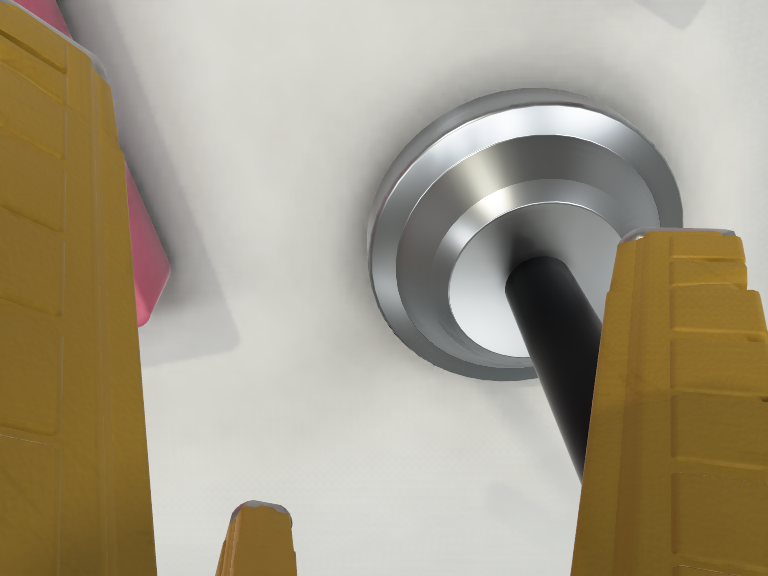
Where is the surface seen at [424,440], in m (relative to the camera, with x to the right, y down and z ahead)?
(0.025, 0.094, 0.390)

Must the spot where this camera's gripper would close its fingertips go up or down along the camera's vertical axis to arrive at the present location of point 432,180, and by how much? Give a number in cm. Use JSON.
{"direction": "up", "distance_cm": 5.2}

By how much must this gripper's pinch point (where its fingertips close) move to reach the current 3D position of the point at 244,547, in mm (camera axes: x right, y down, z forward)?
(-20, 52, 4)

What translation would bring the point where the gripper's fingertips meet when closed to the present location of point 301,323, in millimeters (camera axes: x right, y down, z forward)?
(-33, 14, 205)

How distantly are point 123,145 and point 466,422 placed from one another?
242mm

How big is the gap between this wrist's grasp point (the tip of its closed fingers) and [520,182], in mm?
151

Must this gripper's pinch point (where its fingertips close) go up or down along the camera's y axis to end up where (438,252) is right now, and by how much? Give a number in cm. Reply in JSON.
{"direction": "up", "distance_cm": 2.1}

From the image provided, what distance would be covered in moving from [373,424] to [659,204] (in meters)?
0.201

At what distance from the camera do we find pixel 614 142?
0.270m

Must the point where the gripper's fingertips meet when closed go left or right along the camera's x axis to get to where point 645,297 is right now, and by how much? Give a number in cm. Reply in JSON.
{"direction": "right", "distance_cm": 5.4}

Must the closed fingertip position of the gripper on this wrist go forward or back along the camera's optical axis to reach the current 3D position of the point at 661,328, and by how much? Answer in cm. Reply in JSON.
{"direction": "back", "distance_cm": 3.7}

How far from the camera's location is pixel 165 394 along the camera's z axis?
0.361m

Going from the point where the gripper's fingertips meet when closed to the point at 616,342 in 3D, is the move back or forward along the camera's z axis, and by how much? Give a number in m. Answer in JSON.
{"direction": "back", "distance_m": 0.036}

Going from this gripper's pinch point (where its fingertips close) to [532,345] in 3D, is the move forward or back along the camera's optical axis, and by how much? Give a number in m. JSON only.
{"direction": "forward", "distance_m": 0.104}

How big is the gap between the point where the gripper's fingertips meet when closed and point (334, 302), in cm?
20.0

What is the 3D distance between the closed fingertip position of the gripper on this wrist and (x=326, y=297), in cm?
19.8

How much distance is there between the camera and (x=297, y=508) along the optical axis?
0.416 meters

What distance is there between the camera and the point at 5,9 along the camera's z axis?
0.089 meters

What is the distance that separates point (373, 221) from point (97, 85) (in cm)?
19.5

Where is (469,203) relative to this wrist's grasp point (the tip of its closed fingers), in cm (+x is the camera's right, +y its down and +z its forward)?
(4.7, -4.1, 13.1)
